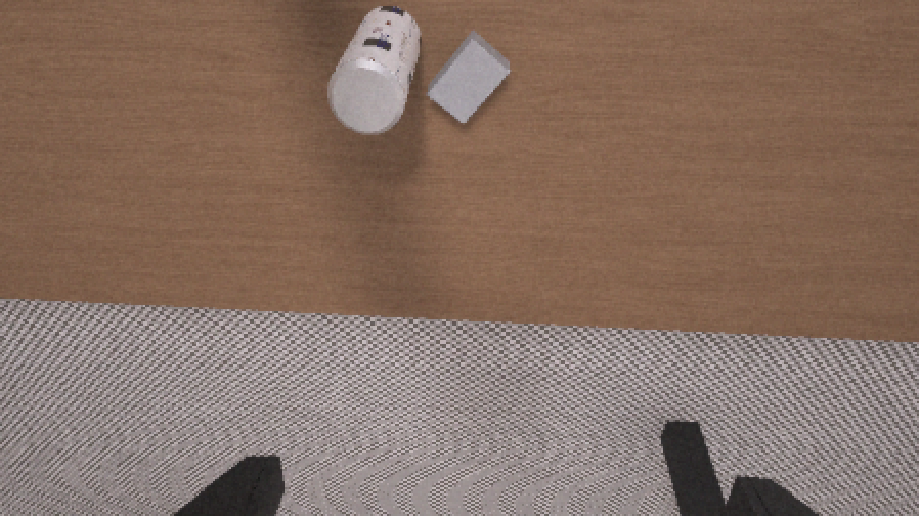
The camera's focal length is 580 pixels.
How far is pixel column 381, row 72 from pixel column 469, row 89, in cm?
Around 13.3 centimetres.
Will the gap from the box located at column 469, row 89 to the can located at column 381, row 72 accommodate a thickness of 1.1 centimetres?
Yes.
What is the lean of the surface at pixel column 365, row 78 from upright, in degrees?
Around 88 deg.
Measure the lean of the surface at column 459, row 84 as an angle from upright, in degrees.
Around 90 deg.
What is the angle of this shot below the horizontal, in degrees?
Around 52 deg.
